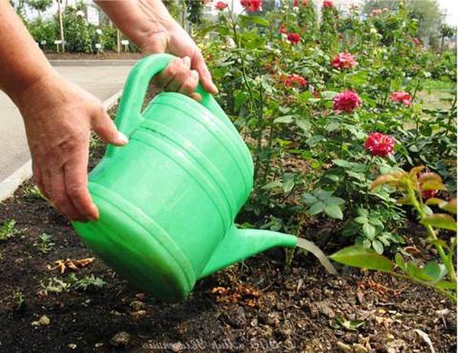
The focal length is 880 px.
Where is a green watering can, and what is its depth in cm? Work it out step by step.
Pixel: (173, 192)
Endpoints: (162, 54), (180, 299)
Size in pixels = sqrt((180 - 162)**2 + (299 - 54)**2) = 246 px
True size ~ 30.0 cm
Depth = focal length * true size / size in pixels = 880 * 30.0 / 246 = 107.3 cm
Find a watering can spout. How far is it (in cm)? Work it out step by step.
Pixel: (244, 247)
Endpoints: (198, 276), (293, 235)
Size in pixels = sqrt((293 - 198)**2 + (276 - 235)**2) = 103 px
True size ~ 13.9 cm
Depth = focal length * true size / size in pixels = 880 * 13.9 / 103 = 118.8 cm
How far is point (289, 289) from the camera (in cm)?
134.3
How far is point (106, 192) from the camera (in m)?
1.025
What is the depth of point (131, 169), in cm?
104.5
